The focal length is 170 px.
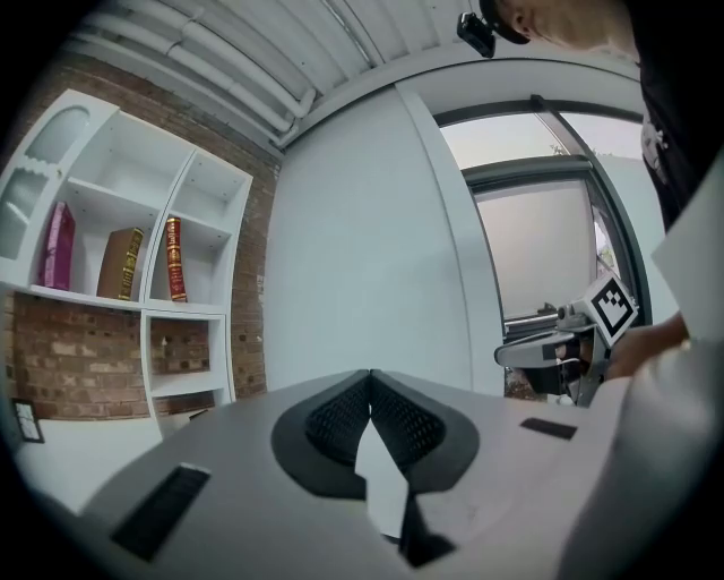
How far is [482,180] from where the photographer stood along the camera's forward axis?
0.703 meters

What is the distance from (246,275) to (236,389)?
2.090 feet

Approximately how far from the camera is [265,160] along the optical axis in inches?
40.60

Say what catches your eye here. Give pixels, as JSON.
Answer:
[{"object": "red book", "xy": [175, 257]}]

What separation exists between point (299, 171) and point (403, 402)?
1.351 m

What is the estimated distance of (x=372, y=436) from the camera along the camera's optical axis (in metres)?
0.537

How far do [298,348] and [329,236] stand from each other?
560mm

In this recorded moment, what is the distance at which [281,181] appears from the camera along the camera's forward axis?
110.0 cm

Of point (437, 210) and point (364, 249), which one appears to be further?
point (364, 249)

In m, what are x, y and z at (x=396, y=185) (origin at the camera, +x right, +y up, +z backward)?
(0.132, 0.428, -0.645)

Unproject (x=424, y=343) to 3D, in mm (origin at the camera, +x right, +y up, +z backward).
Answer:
(193, -182, -520)

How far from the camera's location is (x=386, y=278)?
614 millimetres

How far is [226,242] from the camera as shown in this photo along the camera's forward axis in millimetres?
588

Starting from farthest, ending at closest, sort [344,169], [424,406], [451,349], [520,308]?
[344,169] > [520,308] > [451,349] > [424,406]

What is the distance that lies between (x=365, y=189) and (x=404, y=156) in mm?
233

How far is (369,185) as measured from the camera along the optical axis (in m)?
0.709

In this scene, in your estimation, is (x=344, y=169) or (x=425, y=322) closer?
(x=425, y=322)

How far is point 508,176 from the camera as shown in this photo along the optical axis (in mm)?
637
